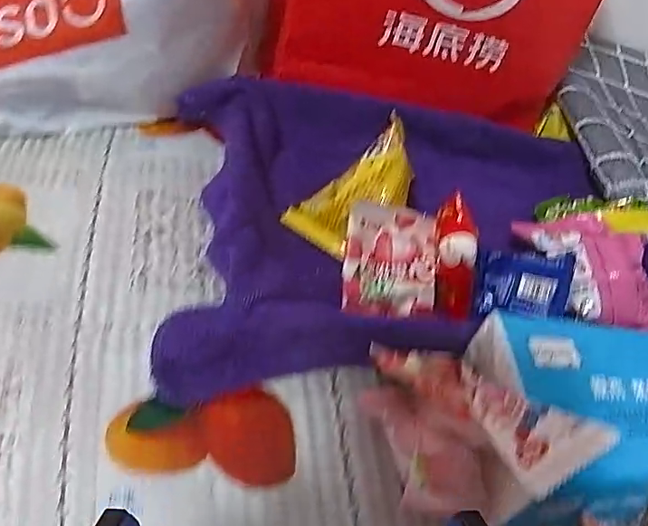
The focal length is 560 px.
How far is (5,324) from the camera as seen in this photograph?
0.24 m

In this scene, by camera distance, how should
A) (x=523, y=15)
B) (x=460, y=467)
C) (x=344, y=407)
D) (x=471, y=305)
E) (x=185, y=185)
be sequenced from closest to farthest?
(x=460, y=467) < (x=344, y=407) < (x=471, y=305) < (x=185, y=185) < (x=523, y=15)

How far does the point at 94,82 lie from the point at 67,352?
0.600 ft

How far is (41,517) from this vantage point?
184 mm

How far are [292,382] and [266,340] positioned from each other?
1.24 inches

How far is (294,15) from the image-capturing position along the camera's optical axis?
0.36 metres

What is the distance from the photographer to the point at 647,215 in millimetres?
318

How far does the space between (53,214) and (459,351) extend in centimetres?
23.8

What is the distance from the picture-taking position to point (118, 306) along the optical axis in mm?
265

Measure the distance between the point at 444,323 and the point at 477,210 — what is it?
0.15m

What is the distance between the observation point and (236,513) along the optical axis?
0.683 feet

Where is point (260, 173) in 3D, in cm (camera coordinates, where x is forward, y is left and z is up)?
(33.0, 3.7, 5.4)

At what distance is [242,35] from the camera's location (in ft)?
1.25

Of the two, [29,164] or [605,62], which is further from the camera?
[605,62]

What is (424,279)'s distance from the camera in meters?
0.29

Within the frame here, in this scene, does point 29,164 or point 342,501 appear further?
point 29,164

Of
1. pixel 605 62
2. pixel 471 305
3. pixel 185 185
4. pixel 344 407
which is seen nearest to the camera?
pixel 344 407

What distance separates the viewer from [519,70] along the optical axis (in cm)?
40.4

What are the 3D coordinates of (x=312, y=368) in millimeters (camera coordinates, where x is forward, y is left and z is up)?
(263, 5, -51)

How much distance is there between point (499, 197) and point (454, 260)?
147mm

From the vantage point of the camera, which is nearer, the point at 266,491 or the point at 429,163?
the point at 266,491

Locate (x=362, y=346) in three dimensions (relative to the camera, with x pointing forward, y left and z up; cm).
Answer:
(26.1, -1.8, -3.9)

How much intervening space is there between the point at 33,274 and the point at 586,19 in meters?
0.42
